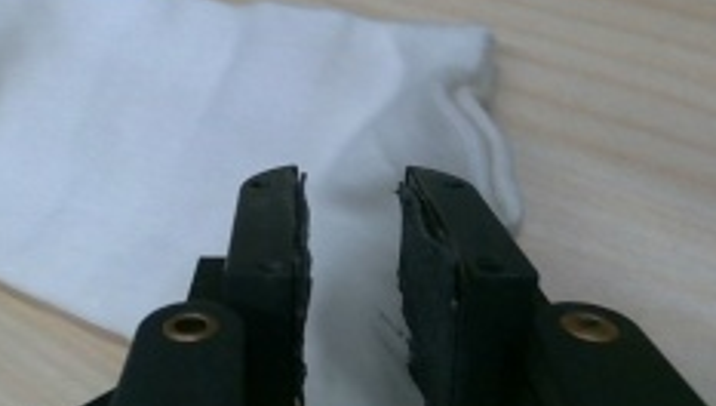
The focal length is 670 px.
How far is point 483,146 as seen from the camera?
126mm

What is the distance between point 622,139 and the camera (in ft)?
0.433

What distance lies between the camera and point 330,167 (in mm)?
120

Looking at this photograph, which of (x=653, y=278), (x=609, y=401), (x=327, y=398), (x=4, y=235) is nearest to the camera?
(x=609, y=401)

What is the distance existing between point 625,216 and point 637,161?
12 mm

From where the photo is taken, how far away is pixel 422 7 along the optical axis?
152mm

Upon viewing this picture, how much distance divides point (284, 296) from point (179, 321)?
0.45 inches

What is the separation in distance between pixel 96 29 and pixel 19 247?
0.058 meters

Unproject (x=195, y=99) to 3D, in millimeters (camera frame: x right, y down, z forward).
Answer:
(-37, -24, 150)

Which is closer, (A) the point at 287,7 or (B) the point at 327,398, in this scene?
(B) the point at 327,398

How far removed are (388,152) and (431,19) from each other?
0.152 ft

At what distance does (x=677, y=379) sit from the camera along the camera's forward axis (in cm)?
6.6

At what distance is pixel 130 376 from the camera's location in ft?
0.201

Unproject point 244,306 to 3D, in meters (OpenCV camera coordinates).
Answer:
(-0.013, 0.011, 0.073)

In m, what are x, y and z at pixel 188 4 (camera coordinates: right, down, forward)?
(-0.042, -0.049, 0.162)

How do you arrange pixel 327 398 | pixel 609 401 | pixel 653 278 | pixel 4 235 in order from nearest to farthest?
pixel 609 401
pixel 327 398
pixel 653 278
pixel 4 235

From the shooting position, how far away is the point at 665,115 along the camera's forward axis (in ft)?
0.437

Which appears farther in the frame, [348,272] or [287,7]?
[287,7]

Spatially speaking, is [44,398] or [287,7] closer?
[44,398]

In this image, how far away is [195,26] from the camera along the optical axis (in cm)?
15.9

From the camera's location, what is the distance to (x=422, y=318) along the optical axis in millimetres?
90

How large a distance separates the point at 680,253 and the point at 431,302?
2.34 inches
